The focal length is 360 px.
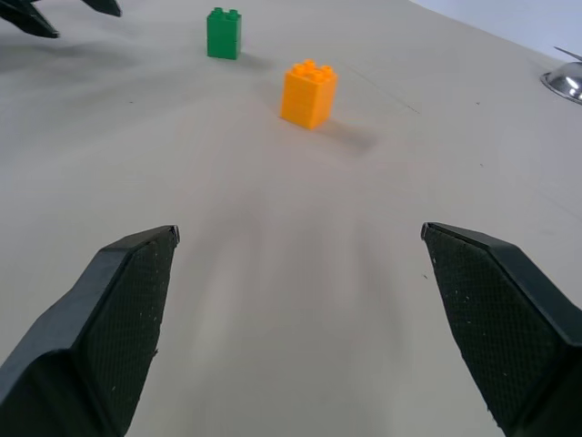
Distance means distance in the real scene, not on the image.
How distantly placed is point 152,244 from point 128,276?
0.015 metres

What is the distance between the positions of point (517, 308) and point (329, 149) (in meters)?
0.219

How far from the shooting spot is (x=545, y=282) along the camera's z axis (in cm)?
6.6

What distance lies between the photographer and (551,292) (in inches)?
2.52

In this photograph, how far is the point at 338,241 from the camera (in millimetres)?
202

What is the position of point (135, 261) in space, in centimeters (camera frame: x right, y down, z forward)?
(-3.1, 0.9, 7.4)

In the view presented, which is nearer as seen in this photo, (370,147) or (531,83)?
(370,147)

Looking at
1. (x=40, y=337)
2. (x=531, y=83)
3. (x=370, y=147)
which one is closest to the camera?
(x=40, y=337)

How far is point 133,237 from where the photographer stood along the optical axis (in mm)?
85

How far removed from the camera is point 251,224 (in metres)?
0.204

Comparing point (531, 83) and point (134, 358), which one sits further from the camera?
point (531, 83)

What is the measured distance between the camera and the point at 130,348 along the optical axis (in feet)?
0.229

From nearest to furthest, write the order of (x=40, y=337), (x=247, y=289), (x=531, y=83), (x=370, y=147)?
(x=40, y=337) → (x=247, y=289) → (x=370, y=147) → (x=531, y=83)

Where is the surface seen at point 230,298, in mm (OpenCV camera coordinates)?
(-26, 38, 168)

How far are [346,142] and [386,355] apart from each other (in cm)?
17.6

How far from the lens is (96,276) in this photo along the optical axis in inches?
2.62

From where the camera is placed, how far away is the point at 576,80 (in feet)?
1.448

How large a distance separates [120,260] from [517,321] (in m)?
0.076

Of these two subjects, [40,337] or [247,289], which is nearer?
[40,337]

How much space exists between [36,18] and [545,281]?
0.376 m

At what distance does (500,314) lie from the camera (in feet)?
0.225

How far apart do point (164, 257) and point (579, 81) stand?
1.816 ft

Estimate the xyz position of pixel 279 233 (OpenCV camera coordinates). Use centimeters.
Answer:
(-0.3, 1.0, 20.1)
